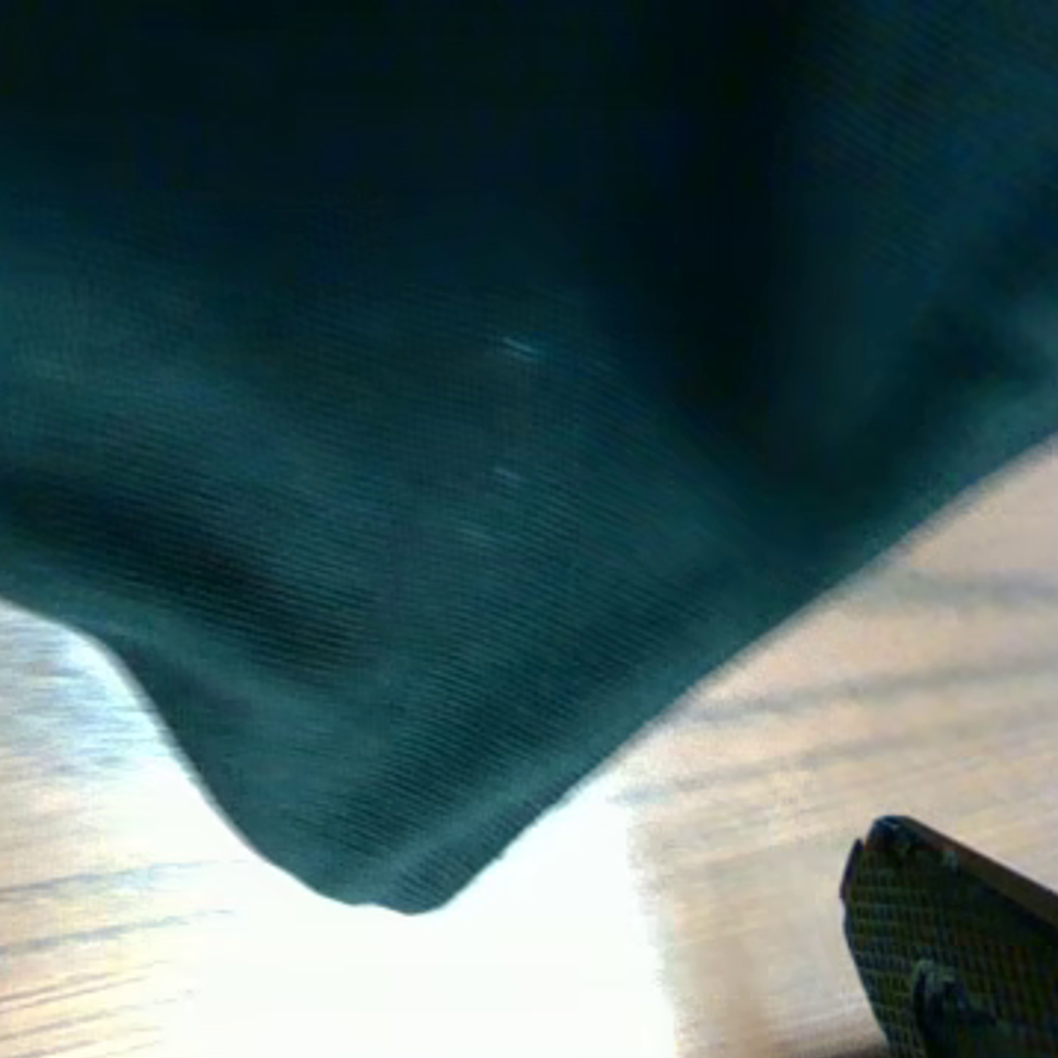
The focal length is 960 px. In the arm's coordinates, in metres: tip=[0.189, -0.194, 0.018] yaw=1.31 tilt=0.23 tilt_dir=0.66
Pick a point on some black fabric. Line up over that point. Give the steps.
Black fabric: at (412, 341)
Going straight down, the gripper lands at: (350, 683)
Error right in the picture ≈ 0.007 m
Error up in the picture ≈ 0.043 m
Picture right, in the arm's axes = (cos(yaw), sin(yaw)) = (cos(1.31), sin(1.31)) = (0.258, 0.966)
Picture up, in the arm's axes = (-sin(yaw), cos(yaw)) = (-0.966, 0.258)
Move = error right · picture right + error up · picture up = 0.007 · (0.258, 0.966) + 0.043 · (-0.966, 0.258) = (-0.040, 0.018) m
New position = tip + move = (0.189, -0.194) + (-0.040, 0.018) = (0.149, -0.176) m
Length of the move = √((-0.040)² + 0.018²) = 0.044 m
Already lined up (within 0.02 m)? 0.044 ≥ 0.02, so no
